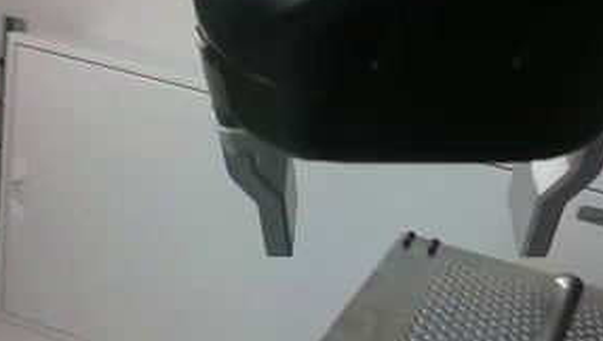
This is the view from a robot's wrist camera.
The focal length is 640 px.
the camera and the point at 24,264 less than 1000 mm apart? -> nope
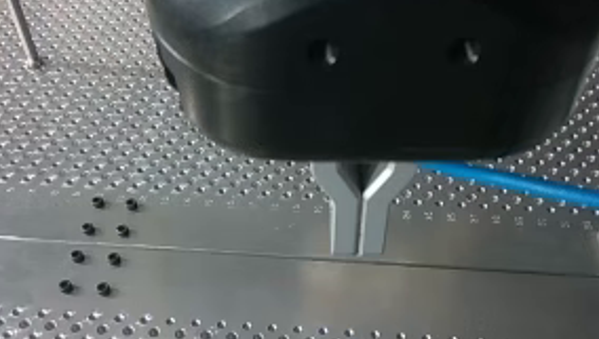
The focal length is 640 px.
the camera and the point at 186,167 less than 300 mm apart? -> nope
